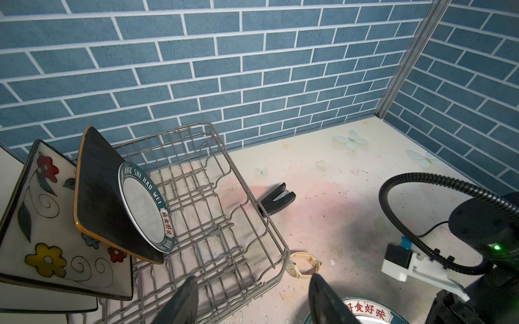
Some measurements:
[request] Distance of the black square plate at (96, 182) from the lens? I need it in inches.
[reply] 10.9 in.
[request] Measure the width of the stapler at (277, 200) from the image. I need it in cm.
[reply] 4.9 cm.
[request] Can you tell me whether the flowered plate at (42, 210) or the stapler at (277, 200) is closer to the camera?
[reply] The flowered plate.
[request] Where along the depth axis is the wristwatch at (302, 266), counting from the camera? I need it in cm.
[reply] 37.5 cm.
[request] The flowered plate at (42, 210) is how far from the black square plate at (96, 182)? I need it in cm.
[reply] 6.4 cm.
